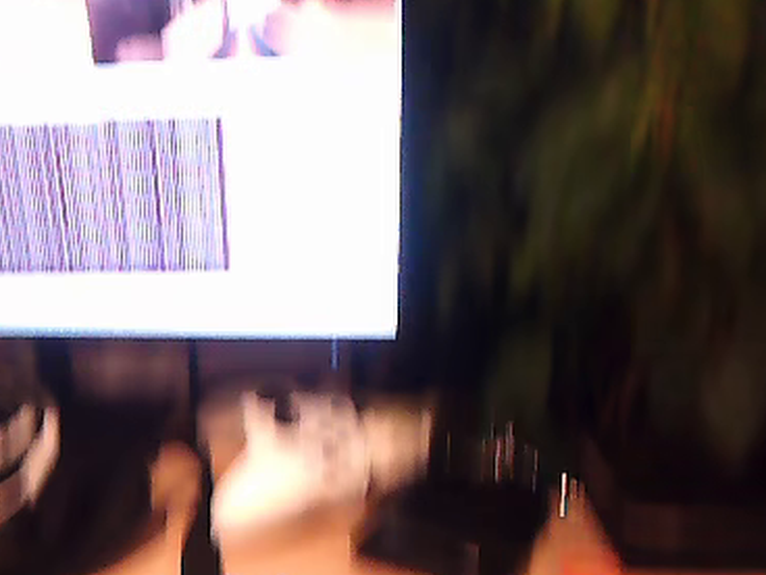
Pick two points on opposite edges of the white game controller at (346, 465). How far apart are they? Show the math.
Real size ~ 12.4 cm
Endpoints: (232, 465), (423, 465)
Apparent size = 423 - 232 = 191 px
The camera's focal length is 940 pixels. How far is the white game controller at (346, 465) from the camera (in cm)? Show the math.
Depth = focal length * real size / apparent size = 940 * 12.4 / 191 = 61.0 cm
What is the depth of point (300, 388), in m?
0.65
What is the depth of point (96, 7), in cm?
52.2
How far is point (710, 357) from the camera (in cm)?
49.9
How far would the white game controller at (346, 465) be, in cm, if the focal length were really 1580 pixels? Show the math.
Depth = focal length * real size / apparent size = 1580 * 12.4 / 191 = 102.6 cm
